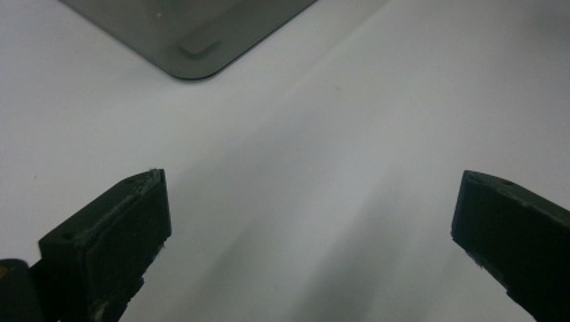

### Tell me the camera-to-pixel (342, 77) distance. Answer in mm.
179

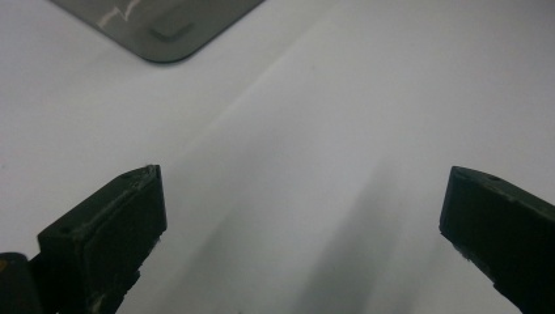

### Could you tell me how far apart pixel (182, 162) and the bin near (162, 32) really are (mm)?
94

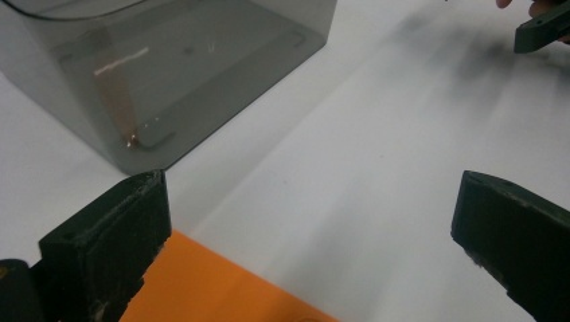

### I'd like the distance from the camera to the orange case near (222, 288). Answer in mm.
137

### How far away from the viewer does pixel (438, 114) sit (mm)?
237

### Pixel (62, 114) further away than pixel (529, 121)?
no

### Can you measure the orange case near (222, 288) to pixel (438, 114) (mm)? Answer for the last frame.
209

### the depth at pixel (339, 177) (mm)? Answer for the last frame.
189

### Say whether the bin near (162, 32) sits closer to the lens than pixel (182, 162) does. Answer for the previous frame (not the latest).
no

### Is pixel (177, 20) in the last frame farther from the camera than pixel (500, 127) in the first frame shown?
no

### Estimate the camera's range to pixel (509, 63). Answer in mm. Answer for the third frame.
297

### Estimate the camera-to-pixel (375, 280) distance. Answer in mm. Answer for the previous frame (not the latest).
113

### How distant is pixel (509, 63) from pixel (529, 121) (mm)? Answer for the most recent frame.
88

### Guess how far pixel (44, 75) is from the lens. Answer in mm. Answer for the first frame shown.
169

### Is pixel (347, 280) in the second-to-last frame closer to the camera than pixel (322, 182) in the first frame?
yes

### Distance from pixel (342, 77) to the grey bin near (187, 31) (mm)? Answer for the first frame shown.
107

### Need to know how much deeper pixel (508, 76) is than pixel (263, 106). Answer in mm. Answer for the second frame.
23

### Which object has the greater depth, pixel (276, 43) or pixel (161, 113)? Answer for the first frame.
pixel (276, 43)

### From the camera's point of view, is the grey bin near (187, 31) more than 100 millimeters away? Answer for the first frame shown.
yes

